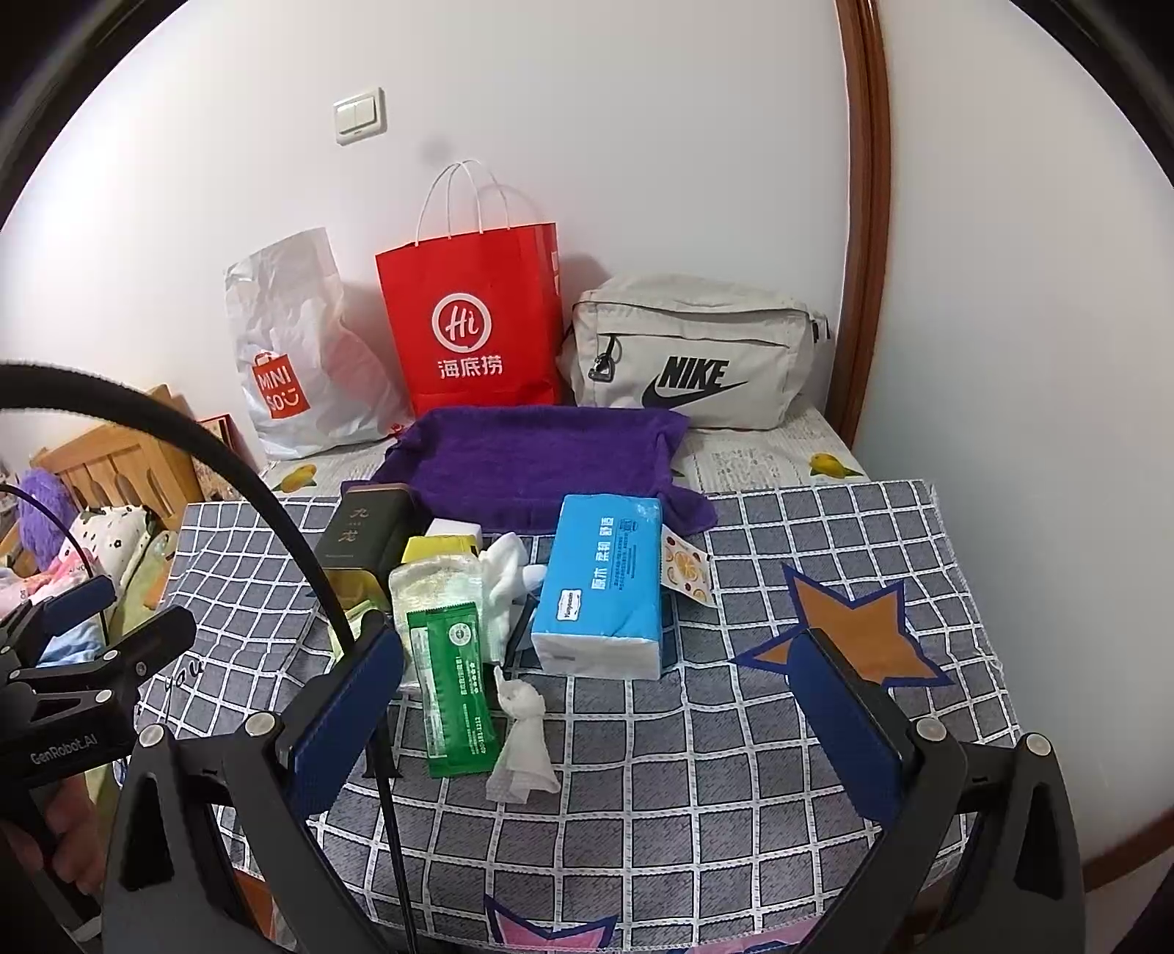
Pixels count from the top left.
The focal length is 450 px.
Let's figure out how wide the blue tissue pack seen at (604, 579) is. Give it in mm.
I'd say 86 millimeters.
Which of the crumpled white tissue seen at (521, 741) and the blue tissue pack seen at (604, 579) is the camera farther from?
That's the blue tissue pack.
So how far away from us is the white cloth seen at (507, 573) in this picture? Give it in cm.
It's 34.1 centimeters away.
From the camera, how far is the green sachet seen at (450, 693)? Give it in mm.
Around 290 millimeters.
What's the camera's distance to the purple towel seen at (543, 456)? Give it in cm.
I'd estimate 56.1 centimeters.
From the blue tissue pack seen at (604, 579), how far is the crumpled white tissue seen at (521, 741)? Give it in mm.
They're about 131 millimeters apart.
